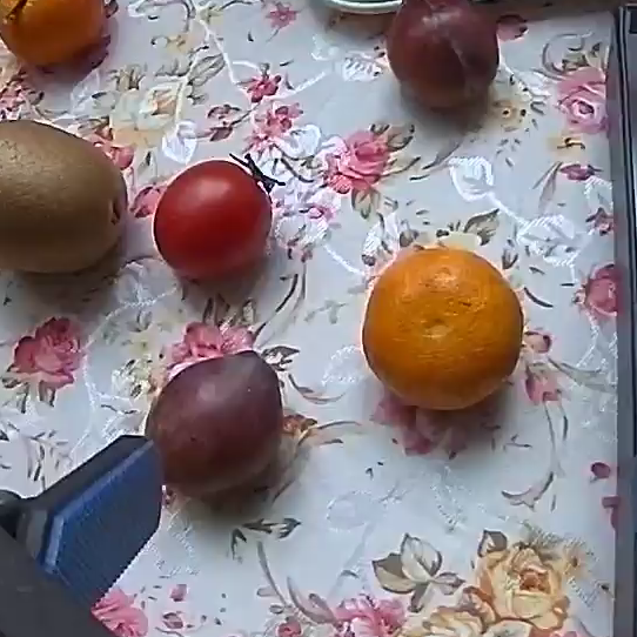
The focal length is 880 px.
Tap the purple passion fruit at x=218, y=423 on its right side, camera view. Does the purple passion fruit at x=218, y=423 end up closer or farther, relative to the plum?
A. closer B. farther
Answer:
B. farther
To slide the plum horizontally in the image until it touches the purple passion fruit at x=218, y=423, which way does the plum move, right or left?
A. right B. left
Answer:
B. left
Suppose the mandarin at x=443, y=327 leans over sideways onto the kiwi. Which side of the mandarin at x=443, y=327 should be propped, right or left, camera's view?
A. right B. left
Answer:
B. left
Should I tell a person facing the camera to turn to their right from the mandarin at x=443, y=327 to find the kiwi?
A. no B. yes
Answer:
B. yes
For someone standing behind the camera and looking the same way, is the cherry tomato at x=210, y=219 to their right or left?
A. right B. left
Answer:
B. left
